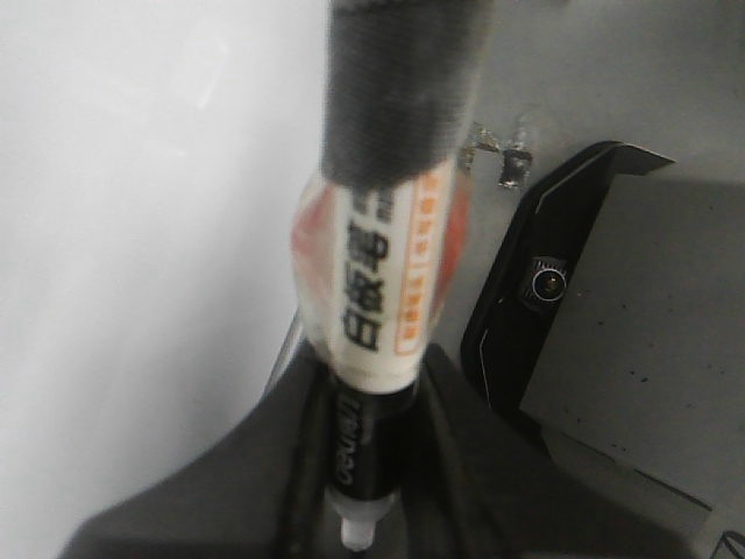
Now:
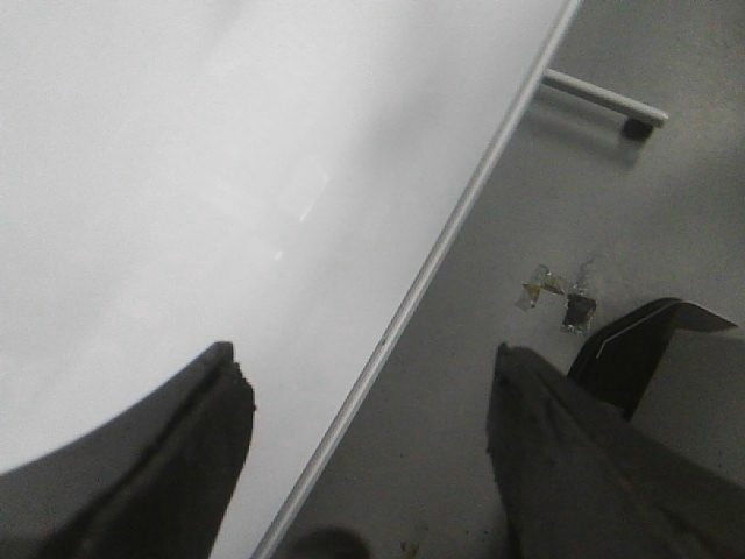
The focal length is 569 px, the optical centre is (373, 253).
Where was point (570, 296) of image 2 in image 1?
[506, 152]
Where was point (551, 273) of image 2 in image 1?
[485, 130]
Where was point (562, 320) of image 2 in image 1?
[499, 179]
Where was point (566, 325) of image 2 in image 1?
[502, 183]
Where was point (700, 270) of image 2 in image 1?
[634, 109]
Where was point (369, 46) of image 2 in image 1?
out of view
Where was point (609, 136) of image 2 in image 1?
out of view
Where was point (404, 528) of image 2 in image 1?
hidden
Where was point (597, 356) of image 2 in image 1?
[537, 213]
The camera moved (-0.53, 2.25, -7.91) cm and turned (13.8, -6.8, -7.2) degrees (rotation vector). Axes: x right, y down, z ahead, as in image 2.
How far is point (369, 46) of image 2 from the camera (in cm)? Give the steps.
In image 1: out of view, so can't triangulate
Depth ≈ 37.9 cm
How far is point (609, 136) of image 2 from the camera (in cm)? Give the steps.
In image 1: out of view, so can't triangulate
Depth ≈ 119.9 cm
